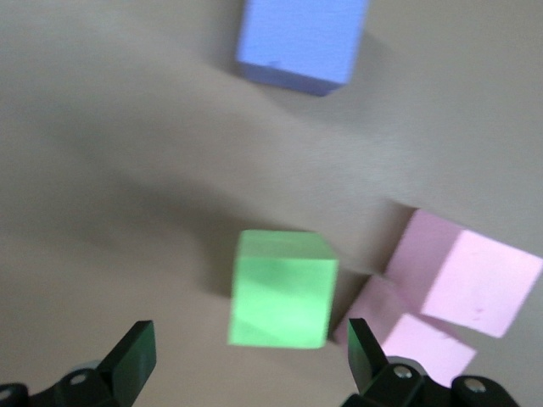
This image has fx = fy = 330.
The green cube is roughly 6.3 centimetres across.
Relative to the camera, the green cube sits at a depth of 20.1 centimetres.
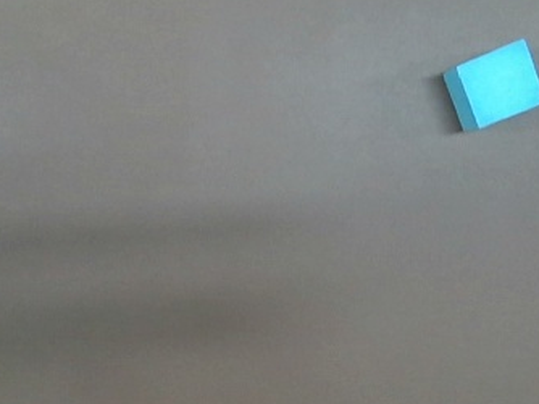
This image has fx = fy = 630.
The loose light blue cube is roughly 7.5 centimetres across.
Relative to the camera, the loose light blue cube sits at a depth of 53.9 centimetres.
